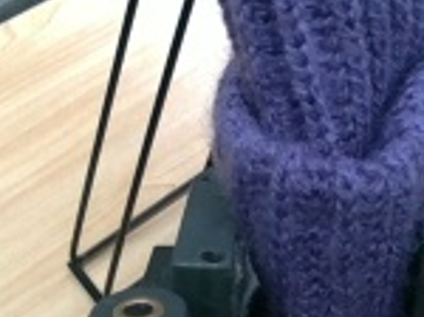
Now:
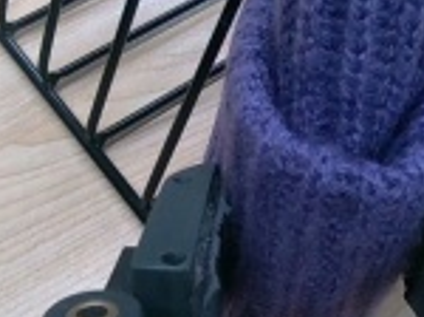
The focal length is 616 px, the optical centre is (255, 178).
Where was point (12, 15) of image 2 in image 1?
[81, 249]
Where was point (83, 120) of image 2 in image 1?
out of view
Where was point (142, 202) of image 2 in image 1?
out of view
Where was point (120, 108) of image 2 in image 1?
out of view
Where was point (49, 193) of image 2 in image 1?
out of view
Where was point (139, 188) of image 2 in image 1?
out of view
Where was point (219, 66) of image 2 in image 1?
hidden
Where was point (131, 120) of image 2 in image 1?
out of view
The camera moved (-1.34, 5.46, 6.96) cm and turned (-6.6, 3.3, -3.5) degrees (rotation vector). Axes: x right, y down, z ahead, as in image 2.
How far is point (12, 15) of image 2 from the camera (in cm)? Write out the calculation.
In image 1: (81, 249)
Lens distortion: small
With the camera's turn undone = (81, 249) rotated by (6.6, -3.3, 3.5) degrees = (41, 166)
Disparity in y = 166 - 15 = 151 px
Pixels from centre = 166 - 178 = -12 px
Depth = (focal length * move down - pixels from centre * move ahead) / disparity = (616 * 5.46 - (-12) * 6.96) / 151 = (3363.36 - (-83.52)) / 151 = 3446.88 / 151 = 22.8 cm
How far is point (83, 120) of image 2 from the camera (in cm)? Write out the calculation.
In image 1: out of view, so can't triangulate
Depth by eye: about 21.1 cm
